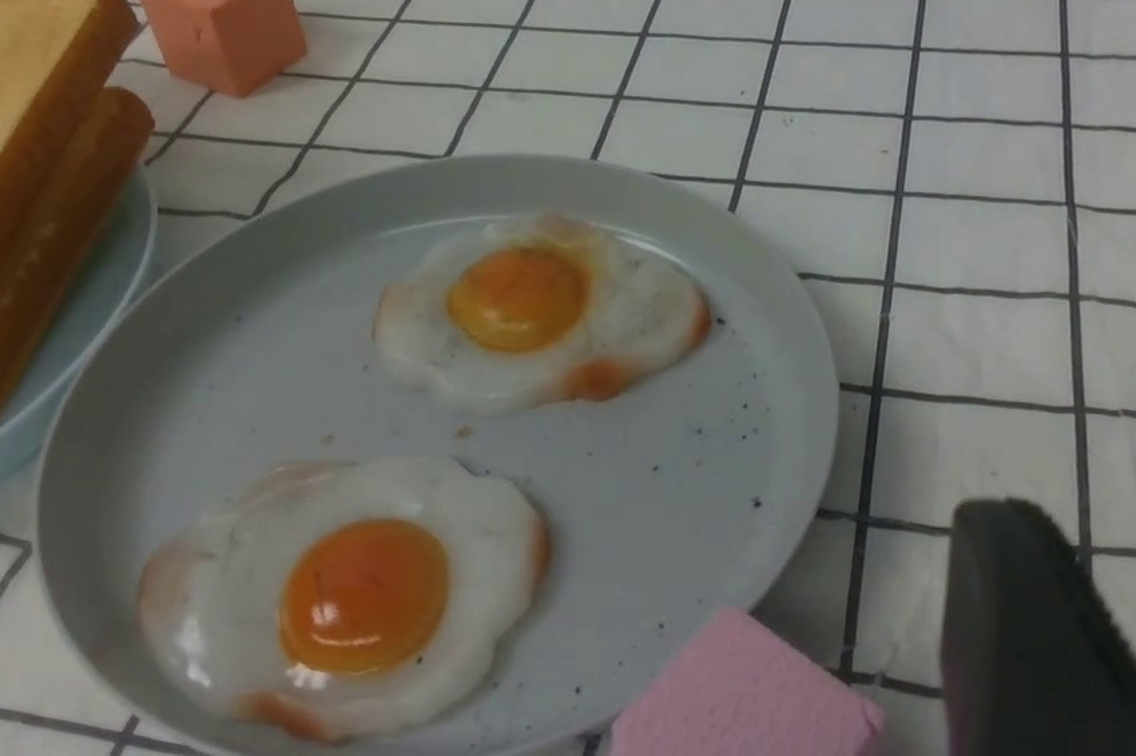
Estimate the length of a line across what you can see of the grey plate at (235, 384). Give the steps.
Real size: about 18.1 cm
Edges: (44, 456), (831, 456)
Apparent size = 831 - 44 = 787 px
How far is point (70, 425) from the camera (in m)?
0.290
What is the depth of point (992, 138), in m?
0.373
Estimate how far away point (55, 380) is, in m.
0.296
